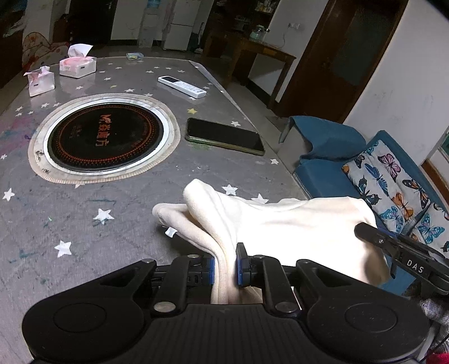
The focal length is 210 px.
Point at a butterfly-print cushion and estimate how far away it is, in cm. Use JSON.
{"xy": [392, 181], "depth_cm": 106.0}
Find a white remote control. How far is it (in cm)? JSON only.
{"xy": [181, 86], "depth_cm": 51.4}
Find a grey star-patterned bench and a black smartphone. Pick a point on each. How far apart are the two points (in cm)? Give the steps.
Grey star-patterned bench: at (84, 210), depth: about 22.3 cm
Black smartphone: at (225, 136), depth: about 40.6 cm
Gap across the image: about 22.8 cm
Depth gap = 40.6 - 22.3 = 18.3 cm
Straight-line distance = sqrt(gap across the image^2 + depth gap^2) = sqrt(22.8^2 + 18.3^2) = 29.2 cm
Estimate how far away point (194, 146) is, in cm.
37.0
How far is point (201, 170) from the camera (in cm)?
33.6
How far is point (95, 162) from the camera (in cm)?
28.3
